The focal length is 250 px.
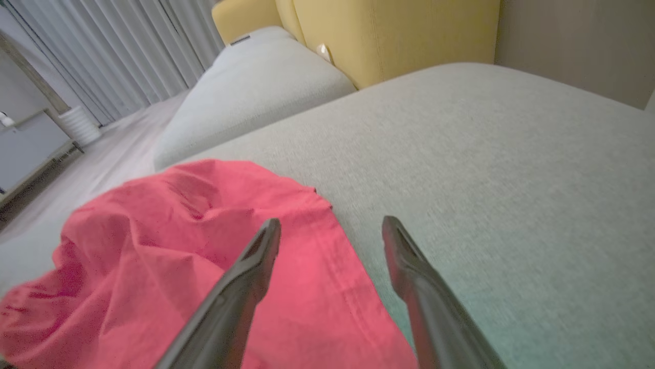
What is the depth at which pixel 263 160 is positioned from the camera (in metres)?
0.307

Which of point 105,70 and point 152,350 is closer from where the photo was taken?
point 152,350

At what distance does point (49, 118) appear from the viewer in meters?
2.226

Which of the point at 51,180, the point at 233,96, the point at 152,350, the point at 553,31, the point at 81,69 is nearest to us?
the point at 152,350

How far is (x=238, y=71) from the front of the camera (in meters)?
0.881

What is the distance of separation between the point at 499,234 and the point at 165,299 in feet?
0.715

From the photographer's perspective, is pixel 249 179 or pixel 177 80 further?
pixel 177 80

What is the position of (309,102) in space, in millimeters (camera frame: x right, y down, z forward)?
(-44, -249, 609)

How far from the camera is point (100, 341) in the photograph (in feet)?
0.500

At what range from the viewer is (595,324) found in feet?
0.387

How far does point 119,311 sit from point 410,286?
183mm

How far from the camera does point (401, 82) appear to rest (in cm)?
39.5

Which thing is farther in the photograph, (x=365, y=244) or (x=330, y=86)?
(x=330, y=86)

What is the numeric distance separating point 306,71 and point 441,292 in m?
0.747

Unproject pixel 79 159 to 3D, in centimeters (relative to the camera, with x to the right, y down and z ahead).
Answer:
(-242.8, -44.9, 236.6)

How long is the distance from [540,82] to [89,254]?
47.6 centimetres

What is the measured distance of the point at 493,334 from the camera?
0.128 metres

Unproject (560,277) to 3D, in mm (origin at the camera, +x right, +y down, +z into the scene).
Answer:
(130, 41, 137)

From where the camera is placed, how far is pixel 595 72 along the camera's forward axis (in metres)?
0.429

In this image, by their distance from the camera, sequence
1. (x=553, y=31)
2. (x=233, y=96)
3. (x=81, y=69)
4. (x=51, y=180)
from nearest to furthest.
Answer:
(x=553, y=31) < (x=233, y=96) < (x=51, y=180) < (x=81, y=69)

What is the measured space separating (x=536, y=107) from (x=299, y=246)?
0.276 metres

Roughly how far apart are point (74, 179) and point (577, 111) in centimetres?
282.1

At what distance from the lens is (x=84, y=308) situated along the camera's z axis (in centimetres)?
16.0
